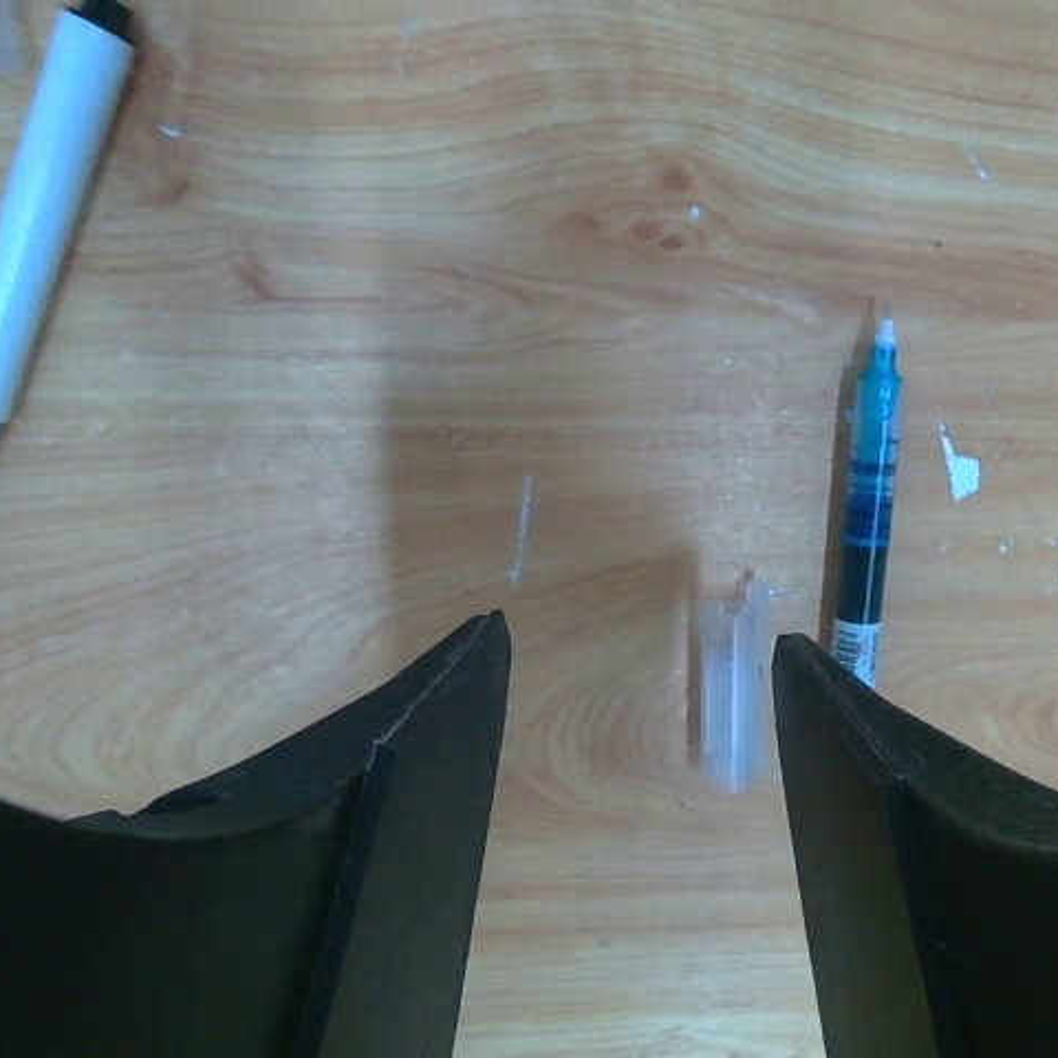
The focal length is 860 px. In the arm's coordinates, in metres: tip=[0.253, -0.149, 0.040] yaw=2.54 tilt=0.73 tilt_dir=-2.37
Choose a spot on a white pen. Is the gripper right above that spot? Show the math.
White pen: at (91, 45)
Spot straight below the gripper: (615, 604)
Gap right in the image ≈ -0.087 m
Gap up in the image ≈ 0.095 m
Image right, in the arm's axes = (cos(yaw), sin(yaw)) = (cos(2.54), sin(2.54)) = (-0.824, 0.566)
Image up, in the arm's axes = (-sin(yaw), cos(yaw)) = (-0.566, -0.824)
Move = gap right × image right + gap up × image up = -0.087 × (-0.824, 0.566) + 0.095 × (-0.566, -0.824) = (0.018, -0.128) m
New position = tip + move = (0.253, -0.149) + (0.018, -0.128) = (0.271, -0.277) m
Length of the move = √(0.018² + (-0.128)²) = 0.129 m
Lined up (within 0.02 m)? 0.129 ≥ 0.02, so no
